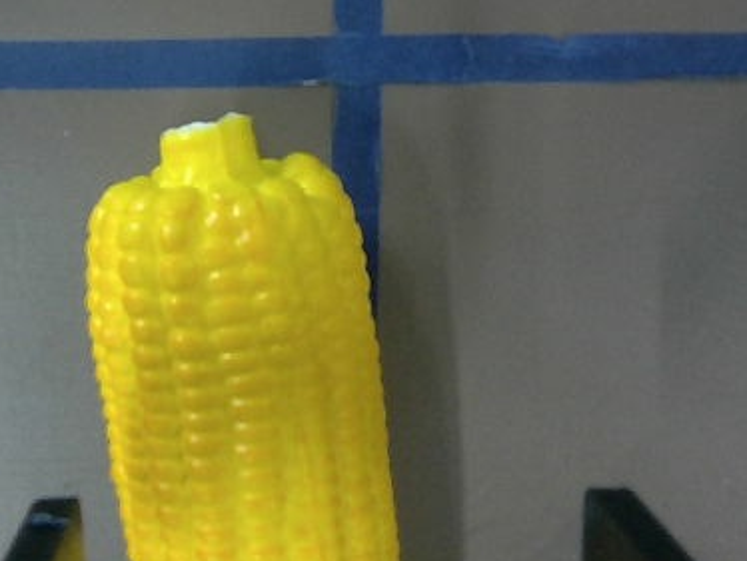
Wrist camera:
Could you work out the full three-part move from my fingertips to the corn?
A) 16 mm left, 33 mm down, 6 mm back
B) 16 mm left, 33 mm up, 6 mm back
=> B)
